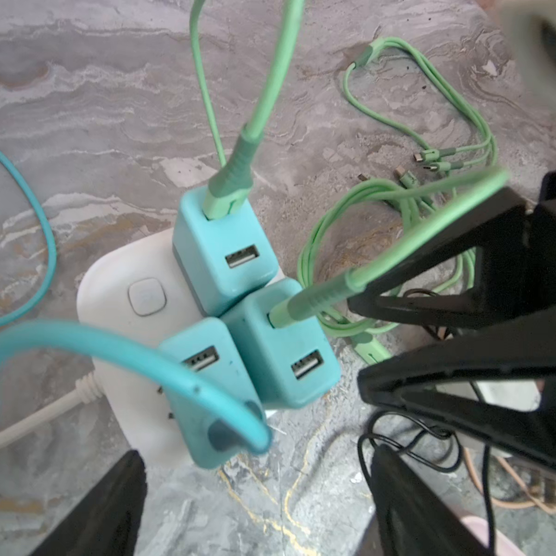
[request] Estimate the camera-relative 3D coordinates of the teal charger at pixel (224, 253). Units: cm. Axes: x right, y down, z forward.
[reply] (-1.2, -1.0, 11.0)
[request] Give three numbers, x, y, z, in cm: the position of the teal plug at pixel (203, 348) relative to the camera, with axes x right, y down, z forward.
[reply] (-1.8, 1.9, 10.0)
